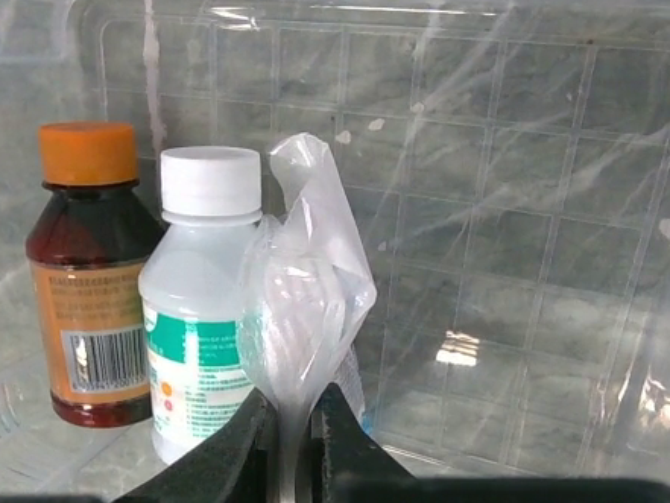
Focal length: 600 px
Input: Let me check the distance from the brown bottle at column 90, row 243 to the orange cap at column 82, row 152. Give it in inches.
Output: approximately 1.1 in
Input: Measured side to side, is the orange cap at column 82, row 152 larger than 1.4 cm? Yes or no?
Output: yes
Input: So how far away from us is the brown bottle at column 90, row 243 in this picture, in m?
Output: approximately 0.180 m
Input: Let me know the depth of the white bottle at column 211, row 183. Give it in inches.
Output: approximately 6.4 in
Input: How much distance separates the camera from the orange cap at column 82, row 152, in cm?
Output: approximately 17.4 cm
